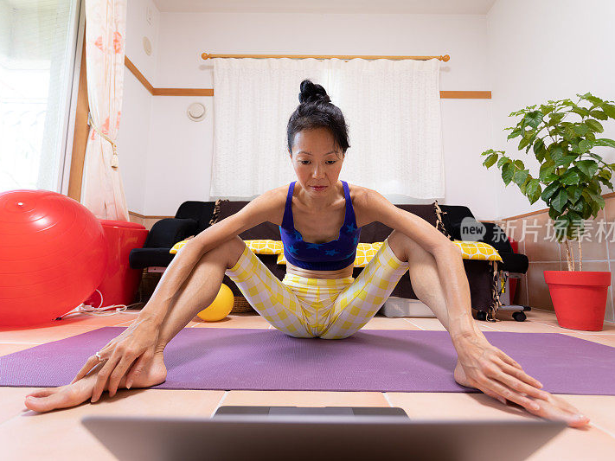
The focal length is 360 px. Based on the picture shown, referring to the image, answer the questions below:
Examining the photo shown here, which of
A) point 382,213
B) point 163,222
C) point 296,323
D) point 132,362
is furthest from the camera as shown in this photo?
point 163,222

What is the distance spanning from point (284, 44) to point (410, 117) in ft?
5.31

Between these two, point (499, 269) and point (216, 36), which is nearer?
point (499, 269)

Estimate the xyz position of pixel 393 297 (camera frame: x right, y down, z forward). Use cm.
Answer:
(62, 48, 261)

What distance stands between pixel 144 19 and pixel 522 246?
434 cm

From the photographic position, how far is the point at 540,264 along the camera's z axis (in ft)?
10.1

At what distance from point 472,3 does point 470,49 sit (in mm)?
445

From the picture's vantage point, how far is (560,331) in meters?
2.06

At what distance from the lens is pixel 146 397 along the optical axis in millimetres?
922

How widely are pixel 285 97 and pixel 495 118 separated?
225cm

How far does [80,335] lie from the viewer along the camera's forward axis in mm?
1708

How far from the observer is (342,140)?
1.18 metres

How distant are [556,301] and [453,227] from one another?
3.96 feet

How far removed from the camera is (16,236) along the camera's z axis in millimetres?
1762

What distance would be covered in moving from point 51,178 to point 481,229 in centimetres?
340

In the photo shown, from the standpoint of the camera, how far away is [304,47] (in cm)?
404

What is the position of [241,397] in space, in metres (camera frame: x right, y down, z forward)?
(-0.17, 0.43, 0.93)

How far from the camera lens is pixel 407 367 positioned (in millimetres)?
1212

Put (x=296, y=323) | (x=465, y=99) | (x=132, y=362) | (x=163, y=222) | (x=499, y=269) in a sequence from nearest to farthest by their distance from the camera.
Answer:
1. (x=132, y=362)
2. (x=296, y=323)
3. (x=499, y=269)
4. (x=163, y=222)
5. (x=465, y=99)

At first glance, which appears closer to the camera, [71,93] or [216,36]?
[71,93]

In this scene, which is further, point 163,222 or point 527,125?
point 163,222

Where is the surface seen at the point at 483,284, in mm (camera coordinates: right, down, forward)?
(1231, 374, 2538)

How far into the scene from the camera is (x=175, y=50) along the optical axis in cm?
403
